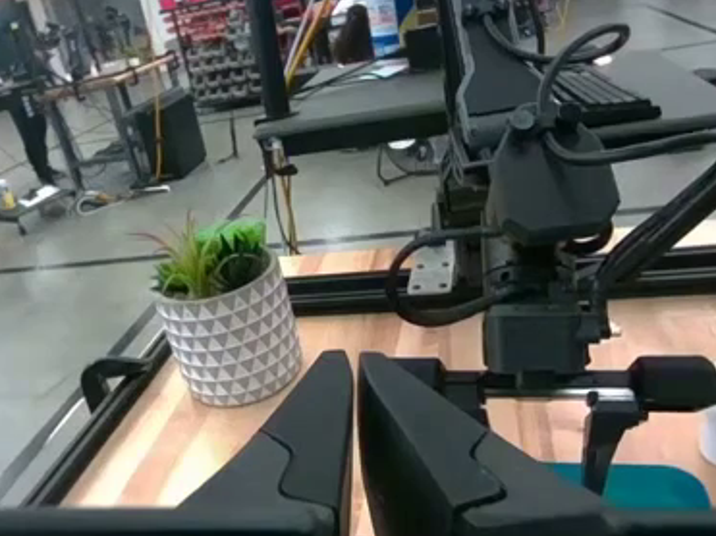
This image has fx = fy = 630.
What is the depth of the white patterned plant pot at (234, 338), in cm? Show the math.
Physical size ≈ 12.4 cm
Edges: (179, 360), (295, 318)
Size in the image = √((295 − 179)² + (360 − 318)²) = 123 px
Depth = focal length × physical size ÷ size in the image = 630 × 12.4 ÷ 123 = 63.5 cm
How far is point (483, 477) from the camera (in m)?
0.063
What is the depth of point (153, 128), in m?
3.898
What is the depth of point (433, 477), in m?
0.065
